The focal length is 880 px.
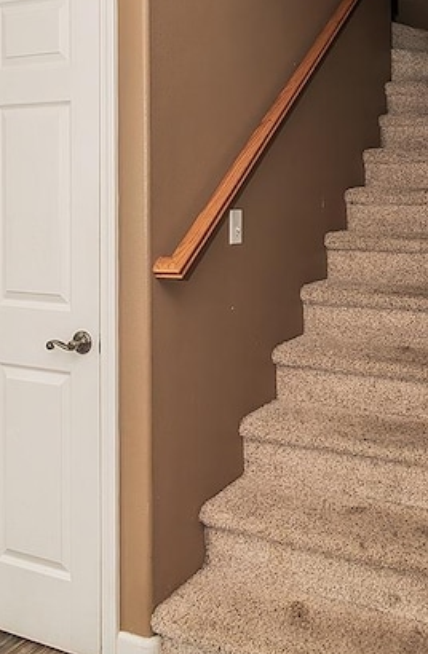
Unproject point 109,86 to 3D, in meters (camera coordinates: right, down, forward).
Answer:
(-0.28, -0.65, 2.37)

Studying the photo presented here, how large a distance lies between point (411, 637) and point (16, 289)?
1449 mm

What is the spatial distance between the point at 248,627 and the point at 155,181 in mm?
1206

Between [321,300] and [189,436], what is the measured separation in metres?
0.80

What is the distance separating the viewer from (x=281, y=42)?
290 cm

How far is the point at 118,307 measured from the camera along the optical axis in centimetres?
246

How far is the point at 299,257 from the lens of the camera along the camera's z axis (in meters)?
3.14

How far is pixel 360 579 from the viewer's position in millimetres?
2422

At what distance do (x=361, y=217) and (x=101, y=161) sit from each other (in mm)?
1347

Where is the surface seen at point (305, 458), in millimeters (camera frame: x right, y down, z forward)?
(288, 396, 2765)

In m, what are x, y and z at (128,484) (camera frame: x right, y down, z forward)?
(-0.22, 0.42, 2.53)

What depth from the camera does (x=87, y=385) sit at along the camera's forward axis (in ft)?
8.40

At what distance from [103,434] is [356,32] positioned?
1987 millimetres

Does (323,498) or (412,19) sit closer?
(323,498)

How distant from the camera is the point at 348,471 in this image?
8.77ft

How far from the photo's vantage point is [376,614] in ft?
7.73

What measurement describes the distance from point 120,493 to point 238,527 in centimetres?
36

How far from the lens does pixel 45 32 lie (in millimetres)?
2492

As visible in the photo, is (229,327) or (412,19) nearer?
(229,327)

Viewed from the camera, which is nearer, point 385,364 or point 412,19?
point 385,364

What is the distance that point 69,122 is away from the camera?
2.49 m
